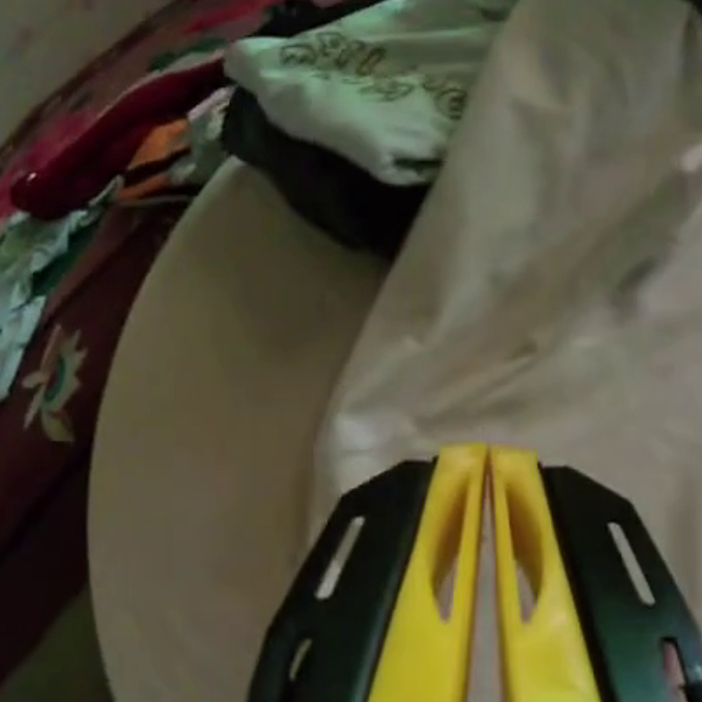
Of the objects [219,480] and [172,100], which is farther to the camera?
[172,100]

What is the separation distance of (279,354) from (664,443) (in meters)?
0.24

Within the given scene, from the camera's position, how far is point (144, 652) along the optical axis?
0.27 m

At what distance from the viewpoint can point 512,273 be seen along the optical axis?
27.5cm

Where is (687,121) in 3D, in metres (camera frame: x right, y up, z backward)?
(0.210, 0.169, -0.265)

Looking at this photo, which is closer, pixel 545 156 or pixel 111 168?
pixel 545 156

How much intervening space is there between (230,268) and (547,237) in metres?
0.25

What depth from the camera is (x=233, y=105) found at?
0.45 m

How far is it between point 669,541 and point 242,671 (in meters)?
0.23

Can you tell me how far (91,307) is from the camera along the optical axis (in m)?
0.60

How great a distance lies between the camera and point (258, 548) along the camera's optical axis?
270 millimetres

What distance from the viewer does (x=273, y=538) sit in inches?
10.60

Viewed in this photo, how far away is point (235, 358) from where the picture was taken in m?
0.36

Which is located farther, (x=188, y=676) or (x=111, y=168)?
(x=111, y=168)

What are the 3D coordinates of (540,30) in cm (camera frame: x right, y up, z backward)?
(10.6, 21.7, -27.7)

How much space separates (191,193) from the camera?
0.58 m

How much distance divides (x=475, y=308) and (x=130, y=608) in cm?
28.9

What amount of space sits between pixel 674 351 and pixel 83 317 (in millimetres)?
632

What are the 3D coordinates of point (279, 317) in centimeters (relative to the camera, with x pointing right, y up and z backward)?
(-5.1, 2.4, -35.8)

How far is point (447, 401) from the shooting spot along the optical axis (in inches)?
10.51

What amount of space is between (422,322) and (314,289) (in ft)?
0.37
